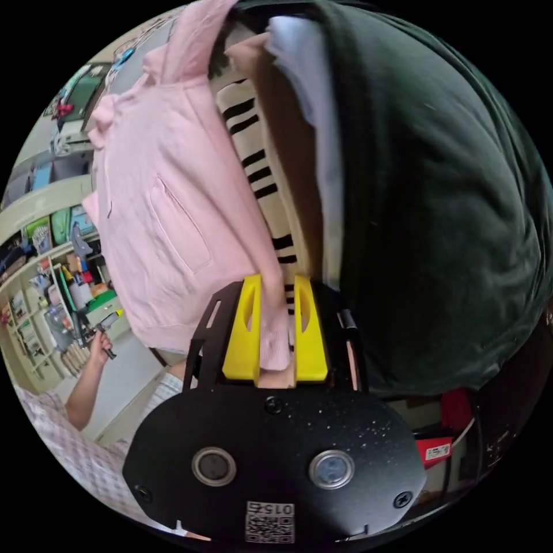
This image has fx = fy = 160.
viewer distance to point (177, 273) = 0.197 m
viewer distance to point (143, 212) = 0.174 m
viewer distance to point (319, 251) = 0.127 m
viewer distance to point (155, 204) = 0.160 m
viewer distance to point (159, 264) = 0.204 m
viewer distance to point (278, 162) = 0.100 m
